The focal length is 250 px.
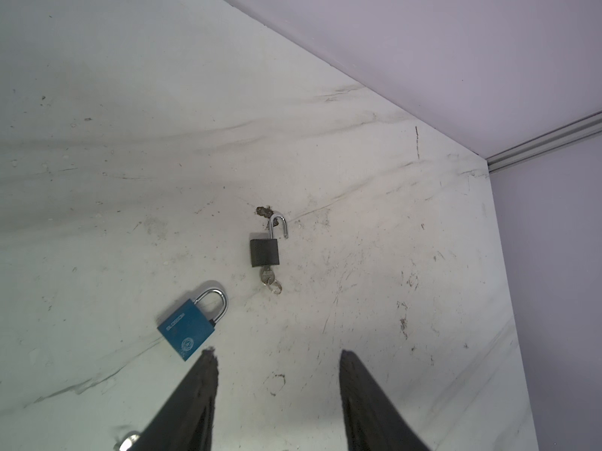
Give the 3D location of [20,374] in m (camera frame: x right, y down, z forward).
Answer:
(-0.202, 0.100, 0.168)

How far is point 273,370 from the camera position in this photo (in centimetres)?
26.8

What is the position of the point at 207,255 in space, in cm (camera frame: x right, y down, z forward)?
(-9.7, 2.9, 25.6)

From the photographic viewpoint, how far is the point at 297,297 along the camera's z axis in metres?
0.302

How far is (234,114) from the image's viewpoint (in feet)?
1.013

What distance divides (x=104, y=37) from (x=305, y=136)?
0.249 meters

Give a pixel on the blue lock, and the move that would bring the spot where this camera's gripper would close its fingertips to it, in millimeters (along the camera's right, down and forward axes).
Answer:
(187, 329), offset (-93, 37, 126)

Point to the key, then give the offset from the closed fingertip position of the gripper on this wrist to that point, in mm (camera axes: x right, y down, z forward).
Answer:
(266, 279), offset (-31, 6, 188)

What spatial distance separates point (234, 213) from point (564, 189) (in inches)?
28.06

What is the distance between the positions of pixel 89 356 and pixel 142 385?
0.153 feet

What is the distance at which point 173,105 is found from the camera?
270 millimetres

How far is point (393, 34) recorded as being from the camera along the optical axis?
0.410 meters

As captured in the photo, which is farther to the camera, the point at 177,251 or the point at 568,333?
the point at 568,333

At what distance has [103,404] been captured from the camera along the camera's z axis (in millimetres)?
189

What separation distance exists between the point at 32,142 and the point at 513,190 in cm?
87.6

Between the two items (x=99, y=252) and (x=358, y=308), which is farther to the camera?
(x=358, y=308)

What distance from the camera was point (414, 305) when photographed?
410 millimetres

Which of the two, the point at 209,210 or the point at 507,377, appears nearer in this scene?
the point at 209,210

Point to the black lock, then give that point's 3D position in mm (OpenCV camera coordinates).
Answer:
(265, 252), at (-41, 28, 281)

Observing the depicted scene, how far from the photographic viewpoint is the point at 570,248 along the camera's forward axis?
0.570 meters
